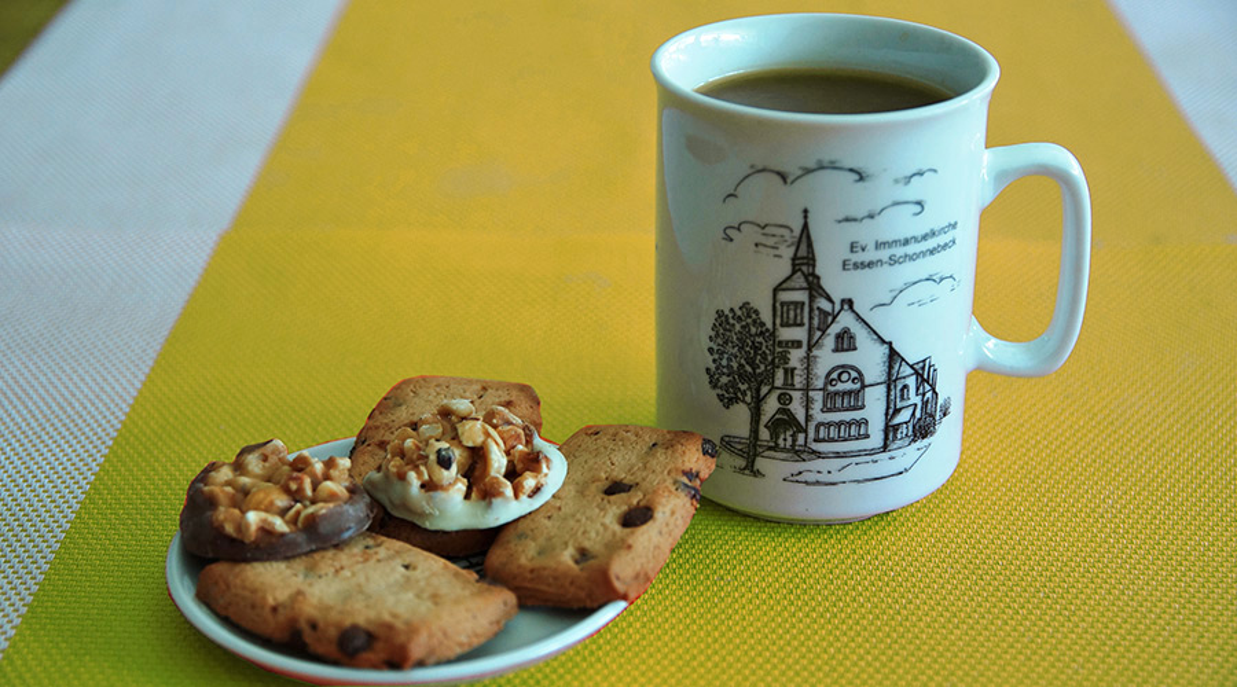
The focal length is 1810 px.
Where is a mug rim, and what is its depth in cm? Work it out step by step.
Position in the image: (818, 117)
Endpoints: (650, 65), (999, 73)
Size in pixels = sqrt((999 - 650)^2 + (73 - 65)^2) = 349 px
Actual size ≈ 8.2 cm
Depth = focal length * actual size / size in pixels = 1810 * 8.2 / 349 = 42.5 cm
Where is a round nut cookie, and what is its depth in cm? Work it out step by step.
Position in the image: (272, 504)
Endpoints: (180, 514), (369, 496)
Size in pixels = sqrt((369 - 180)^2 + (514 - 496)^2) = 190 px
Actual size ≈ 4.2 cm
Depth = focal length * actual size / size in pixels = 1810 * 4.2 / 190 = 40.0 cm
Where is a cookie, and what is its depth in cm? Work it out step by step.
Position in the image: (362, 602)
Endpoints: (199, 591), (513, 616)
Size in pixels = sqrt((513 - 199)^2 + (616 - 591)^2) = 315 px
Actual size ≈ 6.7 cm
Depth = focal length * actual size / size in pixels = 1810 * 6.7 / 315 = 38.5 cm
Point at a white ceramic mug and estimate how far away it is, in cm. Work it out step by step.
Position in the image: (834, 265)
Endpoints: (826, 521), (843, 18)
Size in pixels = sqrt((843 - 826)^2 + (521 - 18)^2) = 503 px
Actual size ≈ 11.9 cm
Depth = focal length * actual size / size in pixels = 1810 * 11.9 / 503 = 42.8 cm
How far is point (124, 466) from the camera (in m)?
0.489
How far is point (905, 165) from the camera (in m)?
0.408
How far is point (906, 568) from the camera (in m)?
0.439
